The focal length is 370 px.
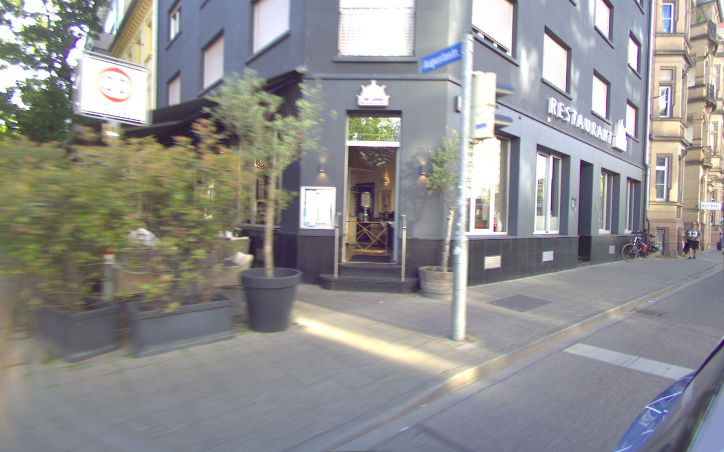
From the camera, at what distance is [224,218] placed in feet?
16.6

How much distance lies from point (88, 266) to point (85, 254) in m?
0.12

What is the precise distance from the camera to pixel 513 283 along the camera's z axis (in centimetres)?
827

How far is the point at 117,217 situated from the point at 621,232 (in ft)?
54.1

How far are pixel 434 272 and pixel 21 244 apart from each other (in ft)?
17.6

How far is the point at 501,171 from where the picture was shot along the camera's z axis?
957cm

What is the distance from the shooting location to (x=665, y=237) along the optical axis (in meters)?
18.0

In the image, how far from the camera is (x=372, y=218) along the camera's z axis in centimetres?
1251

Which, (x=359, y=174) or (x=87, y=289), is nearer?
(x=87, y=289)

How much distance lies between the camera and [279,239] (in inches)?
314

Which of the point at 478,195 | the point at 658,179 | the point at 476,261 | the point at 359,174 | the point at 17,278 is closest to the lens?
the point at 17,278

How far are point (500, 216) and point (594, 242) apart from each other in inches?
215

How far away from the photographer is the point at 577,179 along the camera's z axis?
453 inches

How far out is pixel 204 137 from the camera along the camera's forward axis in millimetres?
3750

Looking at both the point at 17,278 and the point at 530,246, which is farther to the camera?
the point at 530,246

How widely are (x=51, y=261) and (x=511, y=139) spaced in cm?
912

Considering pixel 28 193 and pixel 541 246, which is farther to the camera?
pixel 541 246

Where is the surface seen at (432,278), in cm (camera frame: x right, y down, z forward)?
(130, 94, 647)

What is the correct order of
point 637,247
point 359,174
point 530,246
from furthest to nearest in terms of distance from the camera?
point 637,247 → point 359,174 → point 530,246

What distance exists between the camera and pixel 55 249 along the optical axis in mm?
3576

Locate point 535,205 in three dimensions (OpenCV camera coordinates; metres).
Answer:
(5.00, -0.44, 10.47)

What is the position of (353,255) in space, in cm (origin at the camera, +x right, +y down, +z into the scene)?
(-9, 76, 881)

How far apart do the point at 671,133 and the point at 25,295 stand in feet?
75.7
